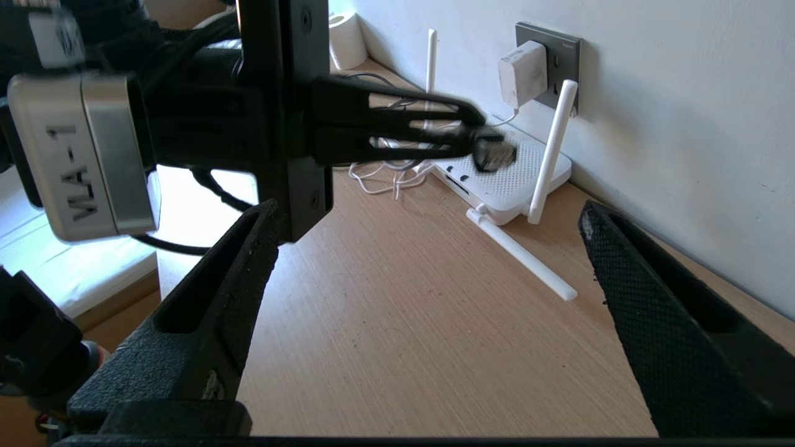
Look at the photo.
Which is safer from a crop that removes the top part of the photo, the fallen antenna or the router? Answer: the fallen antenna
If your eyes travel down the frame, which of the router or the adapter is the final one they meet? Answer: the router
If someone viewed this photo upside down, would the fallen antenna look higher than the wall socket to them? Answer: yes
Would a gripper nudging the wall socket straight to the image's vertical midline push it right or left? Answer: left
